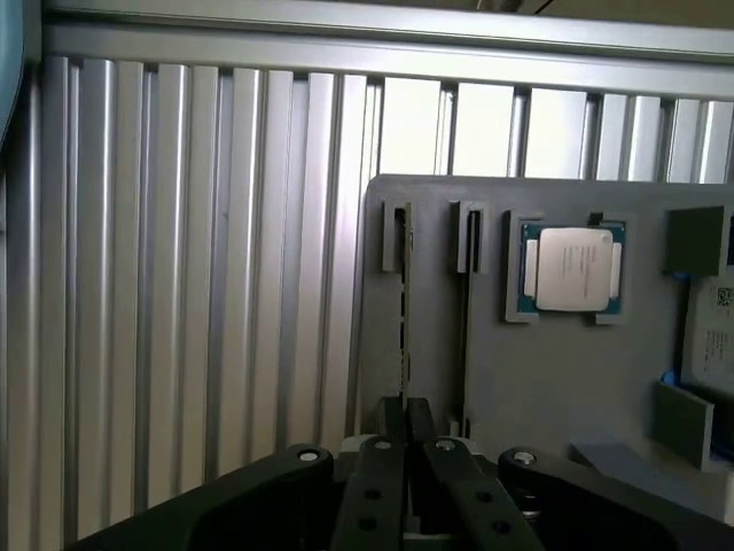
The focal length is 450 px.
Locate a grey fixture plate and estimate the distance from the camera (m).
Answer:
[540, 378], 0.243 m

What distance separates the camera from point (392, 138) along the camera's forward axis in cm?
24.2

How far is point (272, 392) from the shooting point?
0.823 feet

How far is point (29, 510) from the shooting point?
25.3cm

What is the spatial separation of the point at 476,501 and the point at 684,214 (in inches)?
8.42

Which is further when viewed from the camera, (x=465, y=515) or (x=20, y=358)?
(x=20, y=358)

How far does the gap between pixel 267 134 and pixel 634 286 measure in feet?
0.700

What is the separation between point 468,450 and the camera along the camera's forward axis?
0.353 feet

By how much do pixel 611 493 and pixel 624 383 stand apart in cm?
18.5

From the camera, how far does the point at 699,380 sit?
226 mm

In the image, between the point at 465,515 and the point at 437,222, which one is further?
the point at 437,222

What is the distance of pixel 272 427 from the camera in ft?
0.825

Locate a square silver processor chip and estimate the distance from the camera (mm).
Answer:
[570, 268], 226 mm

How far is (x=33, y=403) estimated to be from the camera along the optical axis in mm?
249

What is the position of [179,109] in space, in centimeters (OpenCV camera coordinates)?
(-10.0, -9.2, 24.0)

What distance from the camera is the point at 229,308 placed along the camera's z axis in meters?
0.248

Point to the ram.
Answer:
[404,321]

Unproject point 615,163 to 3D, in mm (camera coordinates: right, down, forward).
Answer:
(136, -64, 245)

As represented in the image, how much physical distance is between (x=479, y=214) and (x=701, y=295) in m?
0.122
